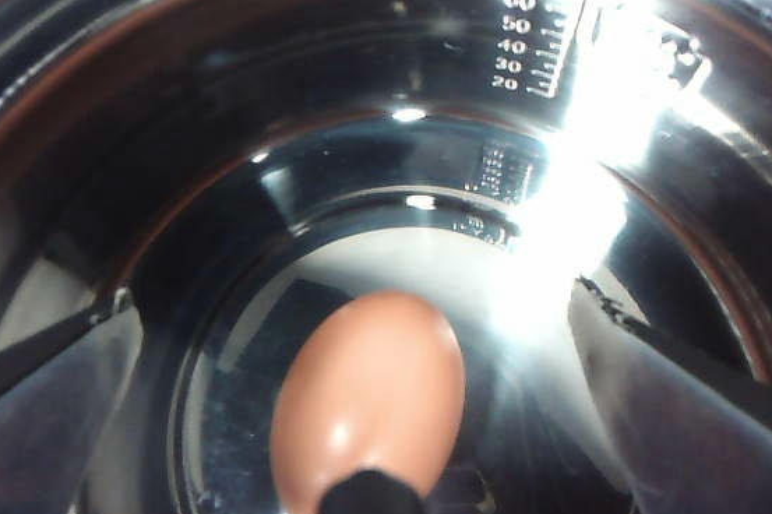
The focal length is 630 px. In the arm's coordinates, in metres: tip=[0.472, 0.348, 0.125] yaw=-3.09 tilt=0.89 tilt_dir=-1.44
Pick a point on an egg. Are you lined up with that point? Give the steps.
Egg: at (370, 405)
Going straight down, the gripper lands at: (364, 328)
Error right in the picture ~ 0.001 m
Error up in the picture ~ -0.017 m
Picture right, in the arm's axes = (cos(yaw), sin(yaw)) = (cos(-3.09), sin(-3.09)) = (-0.999, -0.052)
Picture up, in the arm's axes = (-sin(yaw), cos(yaw)) = (0.052, -0.999)
Move = error right * picture right + error up * picture up = 0.001 * (-0.999, -0.052) + (-0.017) * (0.052, -0.999) = (-0.002, 0.017) m
New position = tip + move = (0.472, 0.348) + (-0.002, 0.017) = (0.470, 0.365) m
Distance to move = sqrt((-0.002)**2 + 0.017**2) = 0.017 m
Lined up (within 0.02 m)? 0.017 < 0.02, so yes
